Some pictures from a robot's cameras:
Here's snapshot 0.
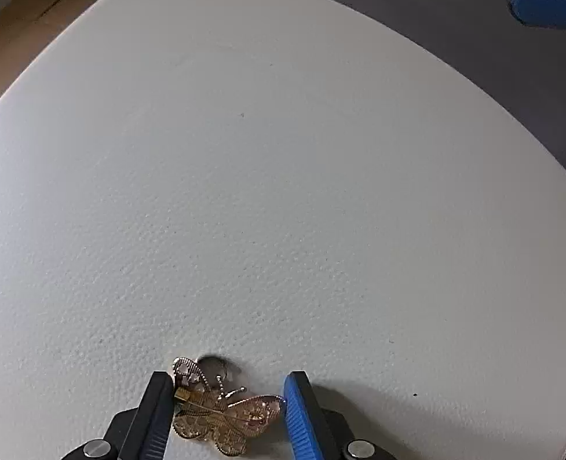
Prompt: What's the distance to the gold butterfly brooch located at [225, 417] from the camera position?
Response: 0.108 meters

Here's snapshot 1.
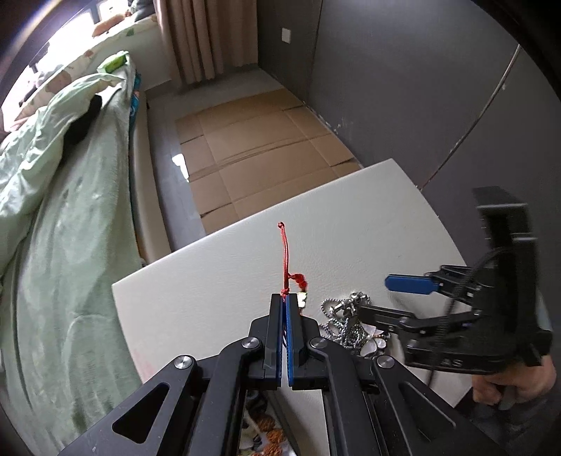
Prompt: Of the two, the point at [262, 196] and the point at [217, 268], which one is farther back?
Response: the point at [262, 196]

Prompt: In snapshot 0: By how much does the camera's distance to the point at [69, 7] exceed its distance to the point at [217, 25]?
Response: 0.563 meters

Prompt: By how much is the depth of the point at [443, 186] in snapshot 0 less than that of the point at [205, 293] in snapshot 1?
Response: 0.064 meters

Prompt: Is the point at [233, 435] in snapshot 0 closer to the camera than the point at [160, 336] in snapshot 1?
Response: yep

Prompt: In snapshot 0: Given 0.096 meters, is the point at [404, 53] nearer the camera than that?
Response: nope

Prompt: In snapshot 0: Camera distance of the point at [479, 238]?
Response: 0.145 meters

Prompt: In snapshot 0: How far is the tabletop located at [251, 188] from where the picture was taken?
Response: 0.137 meters

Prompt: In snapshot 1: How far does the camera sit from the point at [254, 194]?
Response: 0.778 meters

